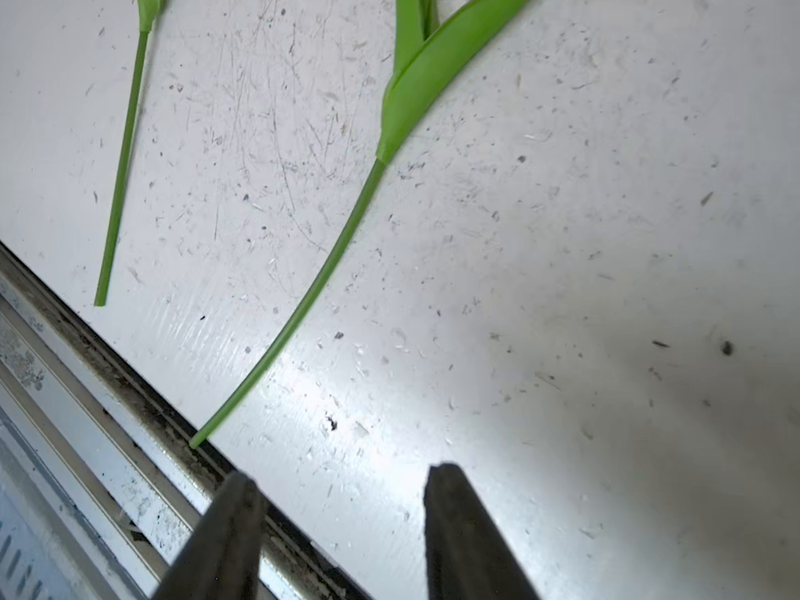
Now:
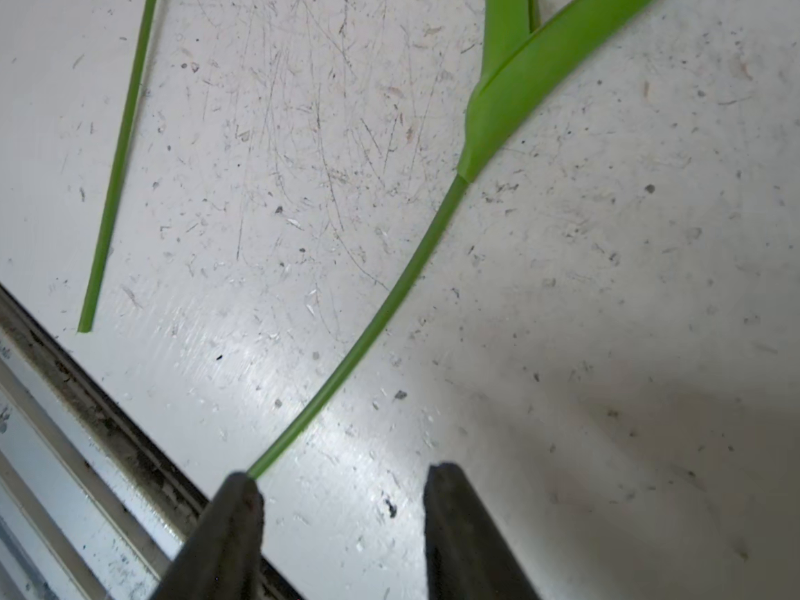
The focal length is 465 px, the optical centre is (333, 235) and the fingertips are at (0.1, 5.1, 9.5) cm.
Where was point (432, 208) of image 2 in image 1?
[360, 186]
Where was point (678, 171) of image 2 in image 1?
[542, 144]
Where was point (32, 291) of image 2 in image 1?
[58, 277]
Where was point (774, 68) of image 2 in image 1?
[612, 57]
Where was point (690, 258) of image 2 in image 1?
[551, 211]
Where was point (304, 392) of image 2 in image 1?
[267, 339]
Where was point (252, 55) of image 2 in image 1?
[223, 75]
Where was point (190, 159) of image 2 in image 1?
[178, 162]
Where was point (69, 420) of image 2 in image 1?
[90, 377]
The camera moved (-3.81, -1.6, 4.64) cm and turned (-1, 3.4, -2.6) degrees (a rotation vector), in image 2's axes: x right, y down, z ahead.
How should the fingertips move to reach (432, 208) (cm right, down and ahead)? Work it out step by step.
In image 1: (360, 186)
Lens distortion: small
Without the rotation = (360, 186) rotated by (1, -3.4, 2.6) degrees = (335, 179)
Parallax in x = 335 - 432 = -97 px
Pixels from centre = 335 - 333 = 2 px
Depth = (focal length * move right - pixels from centre * move ahead) / parallax = (465 * (-3.81) - 2 * 4.64) / (-97) = (-1771.65 - 9.28) / (-97) = -1780.93 / (-97) = 18.4 cm
Right of the camera = (x - centre x) * depth / focal length = (432 - 333) * 18.4 / 465 = 3.9 cm
Down from the camera = (y - centre y) * depth / focal length = (208 - 235) * 18.4 / 465 = -1.1 cm
From the fingertips = (right, down, depth) - fingertips = (3.9, -1.1, 18.4) - (0.1, 5.1, 9.5) = (3.8, -6.2, 8.9) cm
Between the fingers? no
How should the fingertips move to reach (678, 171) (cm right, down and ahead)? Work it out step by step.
In image 1: (542, 144)
Lens distortion: small
Without the rotation = (542, 144) rotated by (1, -3.4, 2.6) degrees = (514, 147)
Parallax in x = 514 - 678 = -164 px
Pixels from centre = 514 - 333 = 181 px
Depth = (focal length * move right - pixels from centre * move ahead) / parallax = (465 * (-3.81) - 181 * 4.64) / (-164) = (-1771.65 - 839.84) / (-164) = -2611.49 / (-164) = 15.9 cm
Right of the camera ~ 11.8 cm
Down from the camera ~ -2.0 cm
From the fingertips = (right, down, depth) - fingertips = (11.8, -2.0, 15.9) - (0.1, 5.1, 9.5) = (11.7, -7.1, 6.4) cm
Between the fingers? no
